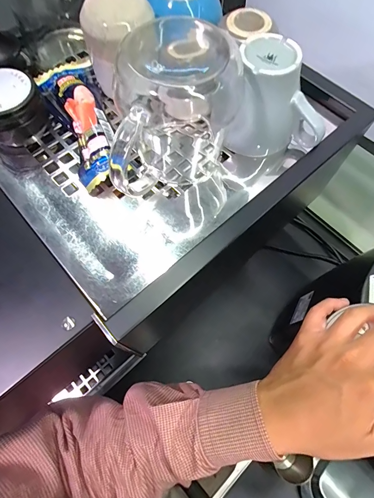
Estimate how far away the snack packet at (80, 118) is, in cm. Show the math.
Edge pixels: (55, 67), (110, 188)
True size ≈ 12.5 cm
Size in pixels = √((110 - 55)² + (188 - 67)²) = 133 px
Focal length ≈ 290 px
Depth = focal length · true size / size in pixels = 290 · 12.5 / 133 = 27.3 cm
